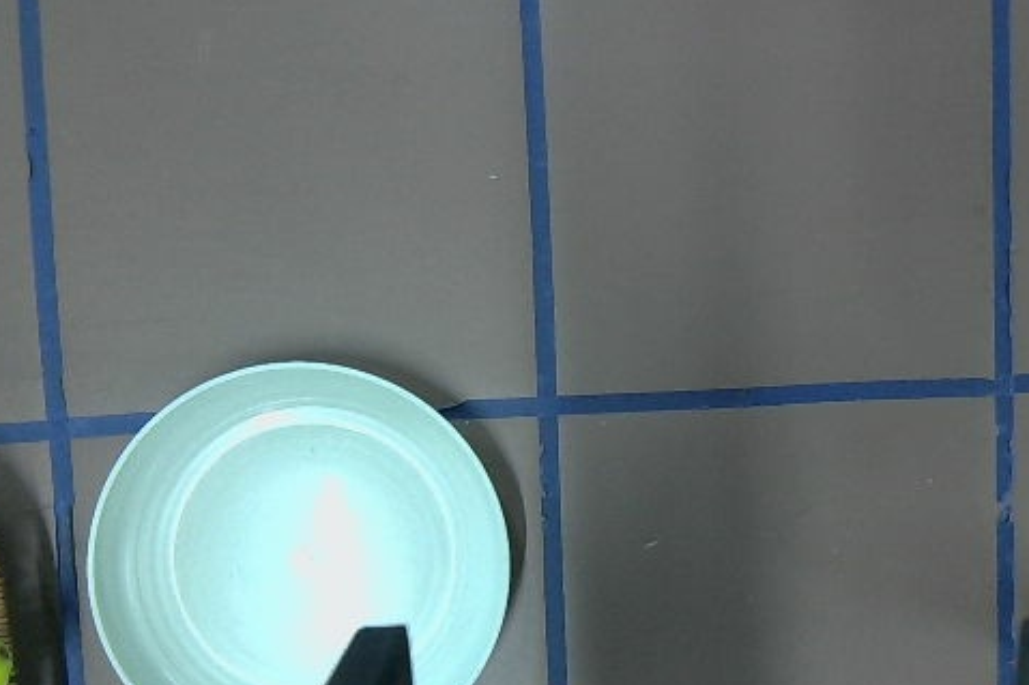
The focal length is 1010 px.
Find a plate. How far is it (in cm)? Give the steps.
Pixel: (295, 503)
Edge pixels: (89, 573), (506, 533)
Span in pixels = √((506 - 89)² + (573 - 533)²) = 419 px
True span ≈ 19.6 cm
Distance from the camera = focal length × true span / span in pixels = 1010 × 19.6 / 419 = 47.2 cm
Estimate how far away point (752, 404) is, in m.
0.52
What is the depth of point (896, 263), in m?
0.52
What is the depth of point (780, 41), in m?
0.51
